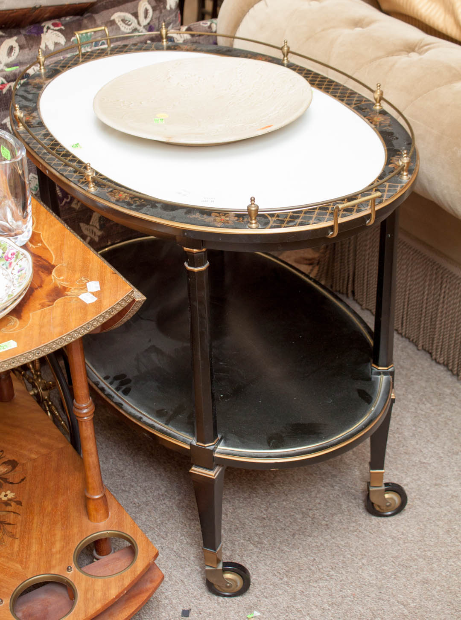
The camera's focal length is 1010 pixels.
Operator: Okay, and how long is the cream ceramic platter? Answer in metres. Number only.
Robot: 0.36
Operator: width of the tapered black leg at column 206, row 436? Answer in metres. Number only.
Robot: 0.04
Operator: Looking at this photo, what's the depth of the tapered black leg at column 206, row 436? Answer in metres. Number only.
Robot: 1.57
